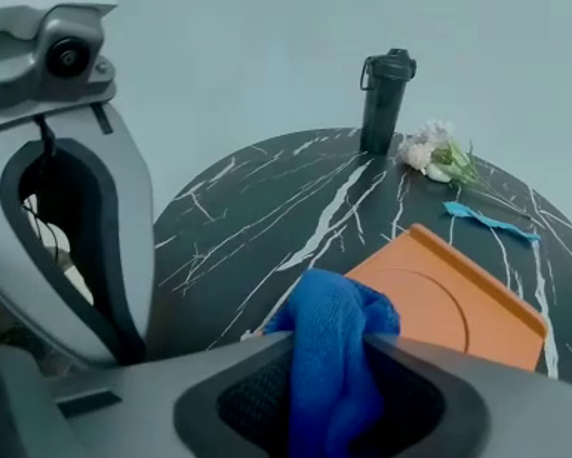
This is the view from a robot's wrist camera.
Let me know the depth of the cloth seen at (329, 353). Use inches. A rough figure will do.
about 3 in
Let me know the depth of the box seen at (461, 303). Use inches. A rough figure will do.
about 5 in
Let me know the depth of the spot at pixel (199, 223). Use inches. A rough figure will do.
about 12 in
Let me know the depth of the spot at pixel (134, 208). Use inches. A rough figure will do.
about 4 in
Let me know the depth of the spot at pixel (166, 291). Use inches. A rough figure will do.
about 9 in
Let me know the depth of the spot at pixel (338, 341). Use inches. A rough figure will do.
about 3 in
